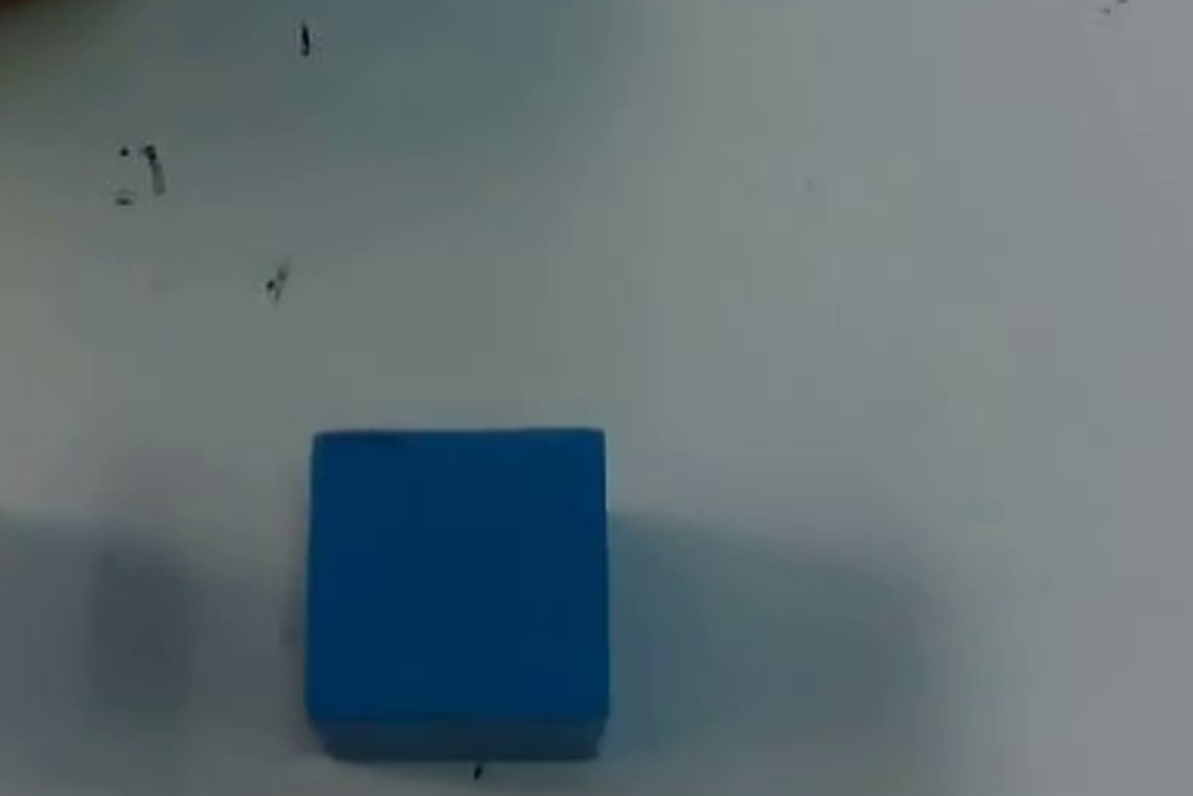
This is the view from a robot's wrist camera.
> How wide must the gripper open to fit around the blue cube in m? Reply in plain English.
0.050 m wide.
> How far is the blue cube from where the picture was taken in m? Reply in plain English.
It's about 0.312 m away.
